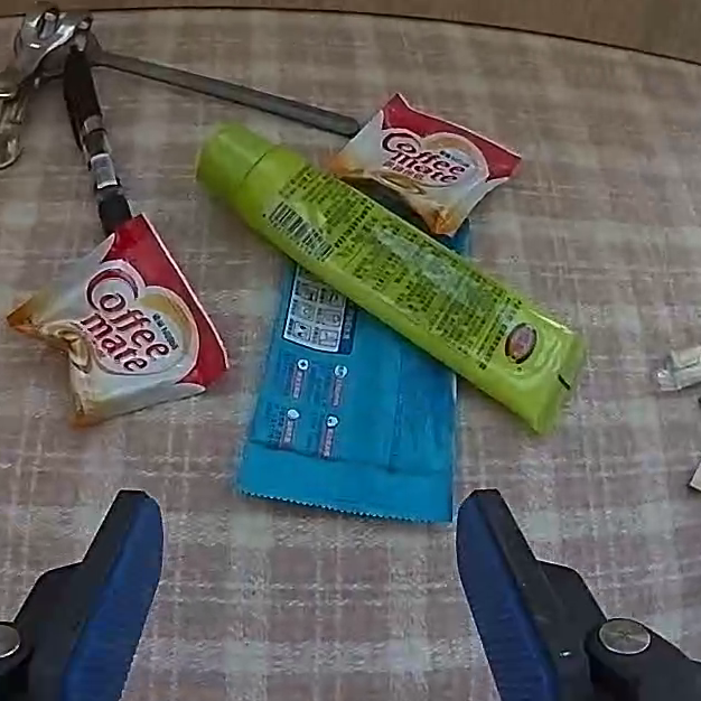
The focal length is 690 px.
The blue packet seen at x=355, y=416: how wide, in metres? Just the number. 0.064
Guess the length of the lime green tube seen at x=330, y=229. Give it in metres. Just the number. 0.152
Depth estimate for the blue packet seen at x=355, y=416, please. Give it in metres. Just the number. 0.216
